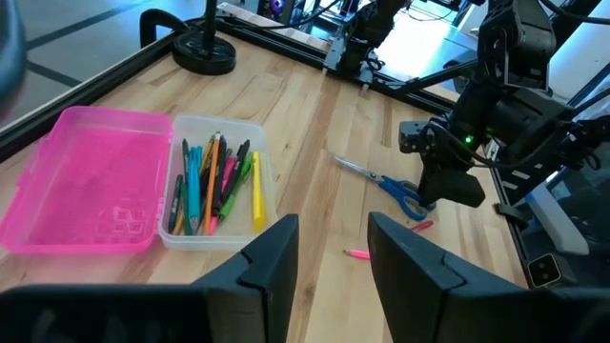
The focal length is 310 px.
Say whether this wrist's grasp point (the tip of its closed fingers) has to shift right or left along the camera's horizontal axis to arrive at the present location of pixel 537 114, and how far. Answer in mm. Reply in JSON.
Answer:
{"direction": "right", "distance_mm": 240}

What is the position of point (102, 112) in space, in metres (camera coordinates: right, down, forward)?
(-0.282, -0.085, 0.422)

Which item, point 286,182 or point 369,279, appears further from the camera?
point 286,182

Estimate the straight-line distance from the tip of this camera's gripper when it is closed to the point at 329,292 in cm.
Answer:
28.5

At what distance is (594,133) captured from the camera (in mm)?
711

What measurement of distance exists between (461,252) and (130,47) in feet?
7.977

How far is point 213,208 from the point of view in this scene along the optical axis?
14.73 inches

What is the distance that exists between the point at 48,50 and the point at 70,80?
1.126 ft

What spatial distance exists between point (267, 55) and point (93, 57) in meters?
1.788

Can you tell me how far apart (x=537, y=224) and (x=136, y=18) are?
2.885 m

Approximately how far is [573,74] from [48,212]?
457.0 centimetres

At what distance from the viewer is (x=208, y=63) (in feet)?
1.955

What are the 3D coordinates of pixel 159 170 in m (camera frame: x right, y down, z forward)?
(-0.197, -0.006, 0.410)

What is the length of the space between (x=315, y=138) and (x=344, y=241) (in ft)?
0.707

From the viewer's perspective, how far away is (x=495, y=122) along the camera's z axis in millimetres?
366

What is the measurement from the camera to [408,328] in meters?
0.074

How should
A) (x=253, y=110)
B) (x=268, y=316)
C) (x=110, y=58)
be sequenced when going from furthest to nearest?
(x=110, y=58) → (x=253, y=110) → (x=268, y=316)

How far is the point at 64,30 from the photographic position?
204.2 centimetres

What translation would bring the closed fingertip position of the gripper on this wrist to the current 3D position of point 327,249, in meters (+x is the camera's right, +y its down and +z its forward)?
(0.017, 0.079, 0.299)

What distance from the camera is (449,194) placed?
397 millimetres

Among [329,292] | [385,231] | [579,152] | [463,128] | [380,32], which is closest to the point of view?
[385,231]

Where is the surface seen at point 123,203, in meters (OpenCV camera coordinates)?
(-0.219, 0.034, 0.366)

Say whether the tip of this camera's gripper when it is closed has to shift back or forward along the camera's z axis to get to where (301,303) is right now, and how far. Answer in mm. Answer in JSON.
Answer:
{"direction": "forward", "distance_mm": 239}

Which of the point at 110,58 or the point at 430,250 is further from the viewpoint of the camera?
the point at 110,58

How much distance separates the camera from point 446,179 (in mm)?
399

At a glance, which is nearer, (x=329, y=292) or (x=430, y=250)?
(x=430, y=250)

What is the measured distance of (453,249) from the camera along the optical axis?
1.551 ft
